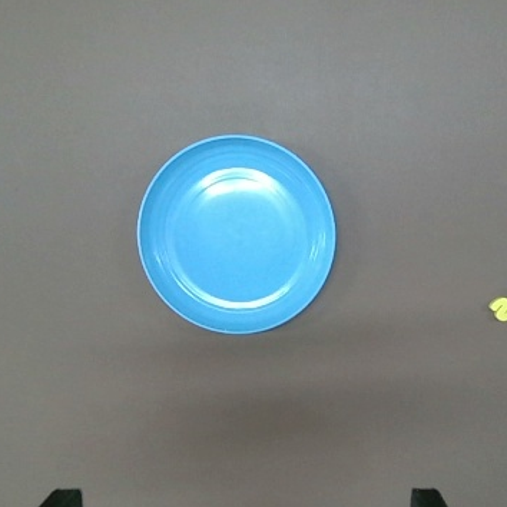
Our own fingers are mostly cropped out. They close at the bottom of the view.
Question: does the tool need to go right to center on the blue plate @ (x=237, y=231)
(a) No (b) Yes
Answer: a

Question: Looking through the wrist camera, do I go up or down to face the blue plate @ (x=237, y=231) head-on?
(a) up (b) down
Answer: a

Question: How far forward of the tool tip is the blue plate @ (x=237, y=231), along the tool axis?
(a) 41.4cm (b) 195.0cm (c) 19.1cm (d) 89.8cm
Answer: a

